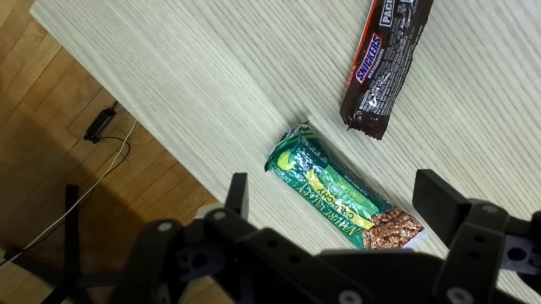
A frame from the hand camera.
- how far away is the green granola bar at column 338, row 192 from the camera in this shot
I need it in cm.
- 23.1 cm.
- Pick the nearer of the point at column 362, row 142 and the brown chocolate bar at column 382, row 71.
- The brown chocolate bar at column 382, row 71.
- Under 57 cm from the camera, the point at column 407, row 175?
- Yes.
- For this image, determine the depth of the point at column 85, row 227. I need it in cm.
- 126.5 cm.
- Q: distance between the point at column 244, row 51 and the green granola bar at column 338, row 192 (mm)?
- 125 mm.
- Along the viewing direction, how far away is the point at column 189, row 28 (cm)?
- 22.6 cm.
